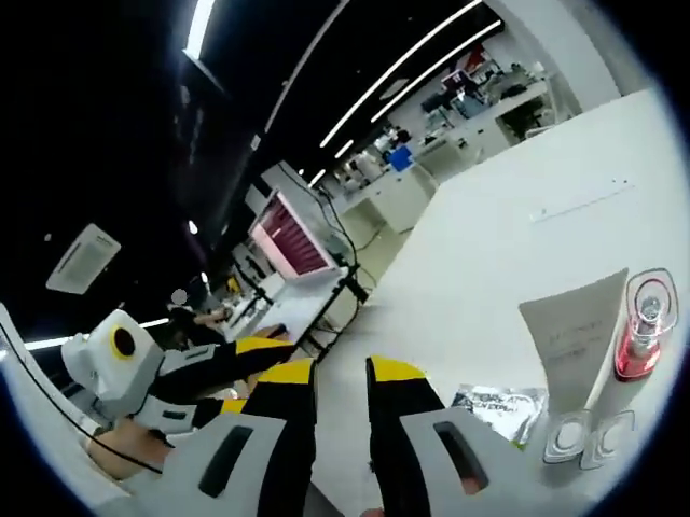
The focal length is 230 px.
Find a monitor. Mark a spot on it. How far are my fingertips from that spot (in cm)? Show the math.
Where the fingertips would meet: pixel (359, 353), depth ≈ 12.8 cm
Monitor: pixel (278, 232), depth ≈ 59.8 cm
Forward = object depth - fingertip depth = 59.8 - 12.8 = 47.0 cm
Right of the fingertips ≈ -17.9 cm
Down from the fingertips ≈ -13.0 cm
Straight-line distance = sqrt(forward^2 + right^2 + down^2) = sqrt(47.0^2 + (-17.9)^2 + (-13.0)^2) = 51.9 cm
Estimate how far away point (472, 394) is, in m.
0.211
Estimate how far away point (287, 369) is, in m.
0.096
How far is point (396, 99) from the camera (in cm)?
433.6
